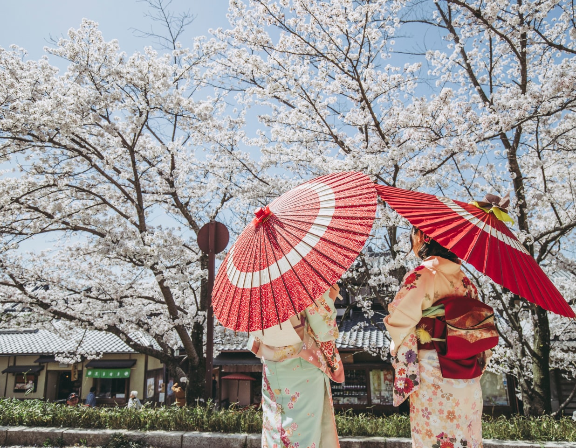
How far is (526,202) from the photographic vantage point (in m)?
6.73

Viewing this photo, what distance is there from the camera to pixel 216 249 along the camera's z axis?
4.29 metres

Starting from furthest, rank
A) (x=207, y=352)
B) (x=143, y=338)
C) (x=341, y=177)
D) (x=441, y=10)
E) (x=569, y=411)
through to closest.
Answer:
(x=143, y=338) → (x=569, y=411) → (x=441, y=10) → (x=207, y=352) → (x=341, y=177)

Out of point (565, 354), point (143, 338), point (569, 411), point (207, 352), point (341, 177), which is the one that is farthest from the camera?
point (143, 338)

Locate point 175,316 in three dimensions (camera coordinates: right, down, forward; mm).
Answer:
(-2101, 1727, 7227)

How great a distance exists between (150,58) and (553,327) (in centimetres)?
1017

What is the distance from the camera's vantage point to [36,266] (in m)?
8.74

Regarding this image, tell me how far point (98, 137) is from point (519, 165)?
8.23 meters

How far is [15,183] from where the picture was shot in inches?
277

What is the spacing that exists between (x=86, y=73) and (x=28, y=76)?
93cm

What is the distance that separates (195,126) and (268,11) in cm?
288

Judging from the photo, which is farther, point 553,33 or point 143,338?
point 143,338

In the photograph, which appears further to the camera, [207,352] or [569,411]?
[569,411]

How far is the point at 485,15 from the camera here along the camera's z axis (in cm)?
579

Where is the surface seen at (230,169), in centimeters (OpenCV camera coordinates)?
(-122, -117, 830)

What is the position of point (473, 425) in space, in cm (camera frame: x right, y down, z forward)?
(111, 121, 232)

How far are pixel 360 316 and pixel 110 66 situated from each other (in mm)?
11041

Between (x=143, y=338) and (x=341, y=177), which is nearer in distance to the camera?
(x=341, y=177)

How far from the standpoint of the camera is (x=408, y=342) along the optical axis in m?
2.38

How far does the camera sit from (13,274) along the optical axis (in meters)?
8.27

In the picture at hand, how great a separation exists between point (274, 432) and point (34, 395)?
19.8m

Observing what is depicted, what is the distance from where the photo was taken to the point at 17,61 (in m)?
6.67

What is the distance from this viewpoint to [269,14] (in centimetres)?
606
